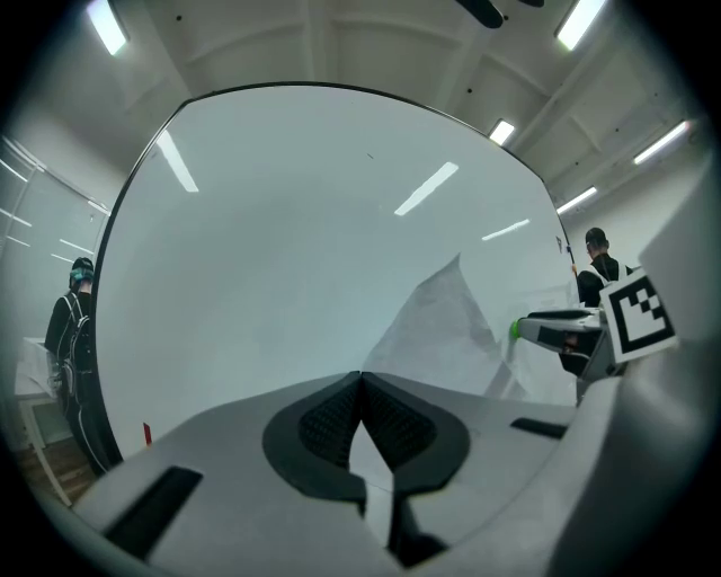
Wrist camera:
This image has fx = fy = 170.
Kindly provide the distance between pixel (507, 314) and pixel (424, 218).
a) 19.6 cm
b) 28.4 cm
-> a
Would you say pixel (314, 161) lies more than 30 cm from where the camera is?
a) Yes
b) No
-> b
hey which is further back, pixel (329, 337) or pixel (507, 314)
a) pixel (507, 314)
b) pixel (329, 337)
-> a
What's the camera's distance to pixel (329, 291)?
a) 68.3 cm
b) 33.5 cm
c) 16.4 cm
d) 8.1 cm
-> c
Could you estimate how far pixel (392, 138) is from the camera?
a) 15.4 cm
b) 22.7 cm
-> b
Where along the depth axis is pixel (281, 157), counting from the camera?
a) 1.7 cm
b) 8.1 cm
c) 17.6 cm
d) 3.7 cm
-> c
